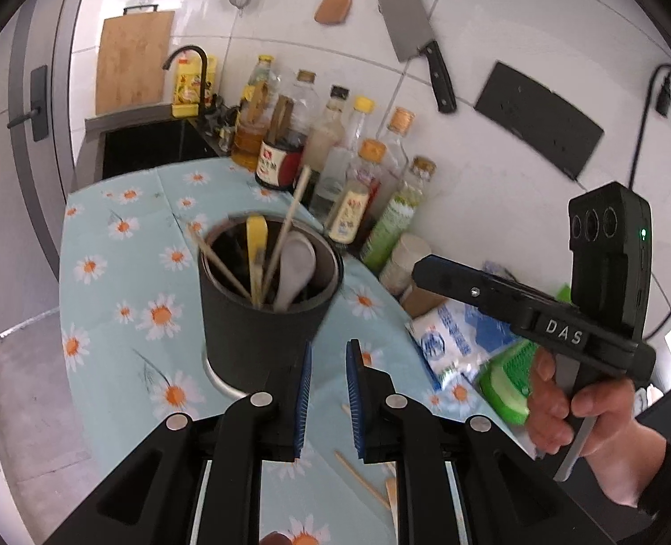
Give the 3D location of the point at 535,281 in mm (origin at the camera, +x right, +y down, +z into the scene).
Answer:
(283, 10, 313)

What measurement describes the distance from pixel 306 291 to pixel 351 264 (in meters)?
0.236

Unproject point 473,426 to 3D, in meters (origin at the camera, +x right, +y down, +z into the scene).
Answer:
(0.040, 0.044, 0.063)

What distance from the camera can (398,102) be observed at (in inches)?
15.15

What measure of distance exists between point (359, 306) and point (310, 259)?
0.196 meters

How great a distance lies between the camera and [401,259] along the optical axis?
1.291 ft

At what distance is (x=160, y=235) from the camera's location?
1.218 feet

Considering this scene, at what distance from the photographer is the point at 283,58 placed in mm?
532

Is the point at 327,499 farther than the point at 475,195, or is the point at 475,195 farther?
the point at 475,195

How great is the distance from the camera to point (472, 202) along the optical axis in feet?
1.174

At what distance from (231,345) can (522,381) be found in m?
0.378

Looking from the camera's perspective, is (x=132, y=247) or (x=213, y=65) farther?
(x=213, y=65)

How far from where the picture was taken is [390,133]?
0.370 metres

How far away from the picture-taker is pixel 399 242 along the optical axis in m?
0.395

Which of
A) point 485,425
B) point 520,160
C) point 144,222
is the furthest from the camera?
point 144,222

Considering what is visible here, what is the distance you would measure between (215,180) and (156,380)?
427 millimetres

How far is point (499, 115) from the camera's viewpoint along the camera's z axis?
27.4cm

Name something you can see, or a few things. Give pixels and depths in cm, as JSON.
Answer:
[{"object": "white spoon", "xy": [295, 268], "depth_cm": 22.8}, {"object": "daisy tablecloth", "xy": [106, 268], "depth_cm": 29.5}, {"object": "black utensil holder", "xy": [266, 311], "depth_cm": 15.5}, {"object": "yellow-handled utensil", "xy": [256, 250], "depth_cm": 22.1}]
